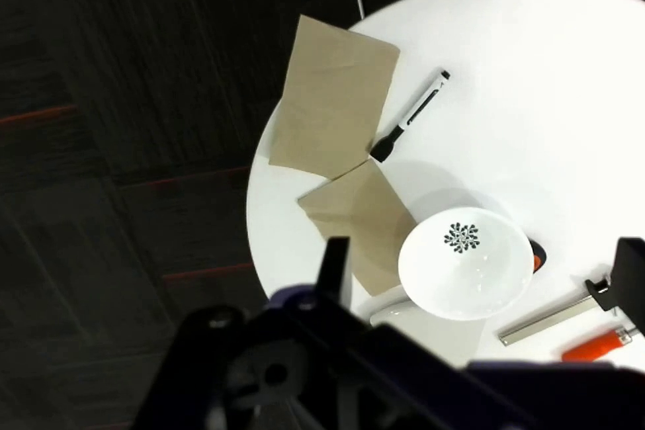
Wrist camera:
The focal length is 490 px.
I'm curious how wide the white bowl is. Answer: My estimate is 5.8 inches.
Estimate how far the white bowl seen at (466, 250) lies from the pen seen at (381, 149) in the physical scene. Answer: About 6.6 inches, straight-line.
